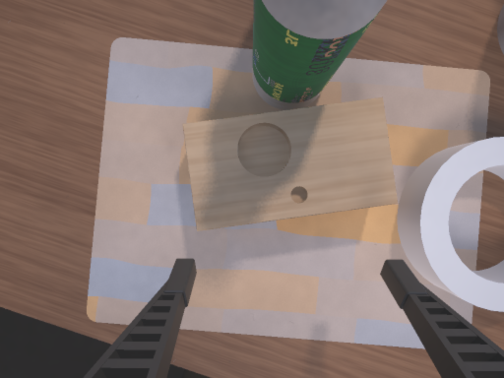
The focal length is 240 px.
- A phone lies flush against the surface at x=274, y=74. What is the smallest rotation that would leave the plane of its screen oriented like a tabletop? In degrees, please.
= 90
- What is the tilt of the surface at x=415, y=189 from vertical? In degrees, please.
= 0
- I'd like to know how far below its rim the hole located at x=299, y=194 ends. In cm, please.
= 0.5
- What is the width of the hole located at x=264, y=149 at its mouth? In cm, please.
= 3.2
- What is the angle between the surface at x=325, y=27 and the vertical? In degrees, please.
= 0
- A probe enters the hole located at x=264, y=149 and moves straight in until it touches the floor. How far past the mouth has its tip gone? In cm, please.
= 0.7
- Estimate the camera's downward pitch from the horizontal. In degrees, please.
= 89
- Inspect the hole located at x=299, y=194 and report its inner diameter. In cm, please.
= 1.0
